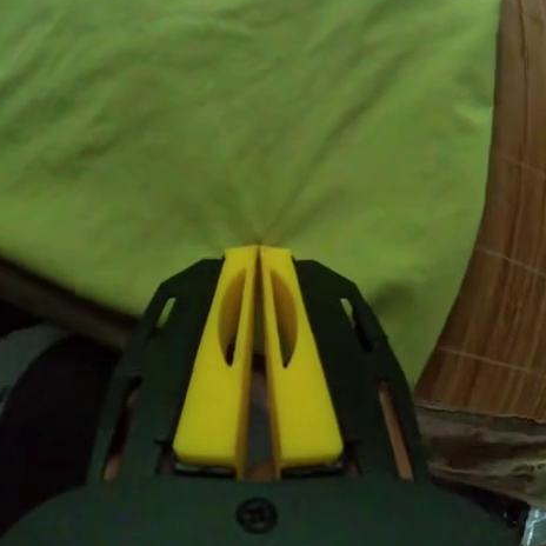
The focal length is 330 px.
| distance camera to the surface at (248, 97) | 20 cm |
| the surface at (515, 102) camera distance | 21 cm |
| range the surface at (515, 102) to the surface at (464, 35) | 7 cm |
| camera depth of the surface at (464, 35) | 19 cm |
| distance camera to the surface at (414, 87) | 20 cm |
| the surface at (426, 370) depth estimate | 21 cm |
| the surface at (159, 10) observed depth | 20 cm |
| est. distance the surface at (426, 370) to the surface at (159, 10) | 34 cm |
